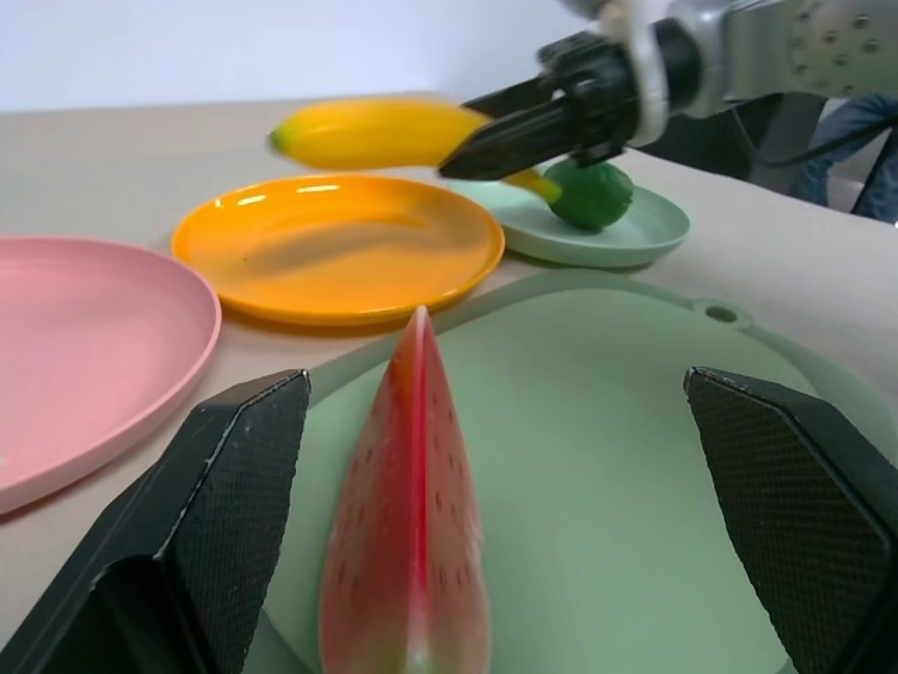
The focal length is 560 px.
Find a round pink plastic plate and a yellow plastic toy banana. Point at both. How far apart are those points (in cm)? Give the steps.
Round pink plastic plate: at (110, 326), depth ≈ 26.2 cm
Yellow plastic toy banana: at (362, 134), depth ≈ 25.1 cm
Gap across the image ≈ 15.1 cm
Depth gap = 26.2 - 25.1 = 1.1 cm
Distance = √(gap across the image² + depth gap²) = √(15.1² + 1.1²) = 15.1 cm
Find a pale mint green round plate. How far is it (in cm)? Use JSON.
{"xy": [653, 228], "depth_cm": 44.3}
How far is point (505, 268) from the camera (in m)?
0.372
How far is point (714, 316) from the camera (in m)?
0.346
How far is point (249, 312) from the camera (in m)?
0.273
